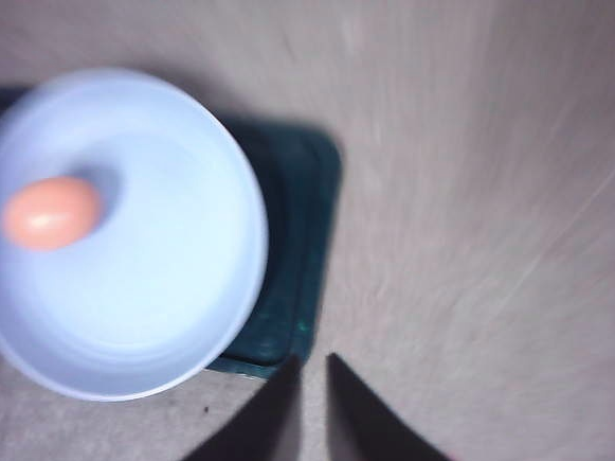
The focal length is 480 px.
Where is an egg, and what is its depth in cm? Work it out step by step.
Pixel: (52, 212)
Edge pixels: (39, 180), (61, 245)
Span in pixels = √((61 − 39)² + (245 − 180)²) = 69 px
Real span ≈ 3.9 cm
Distance = focal length × real span ÷ span in pixels = 480 × 3.9 ÷ 69 = 27.1 cm
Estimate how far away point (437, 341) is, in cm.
29.2
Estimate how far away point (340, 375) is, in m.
0.11
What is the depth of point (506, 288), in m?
0.29
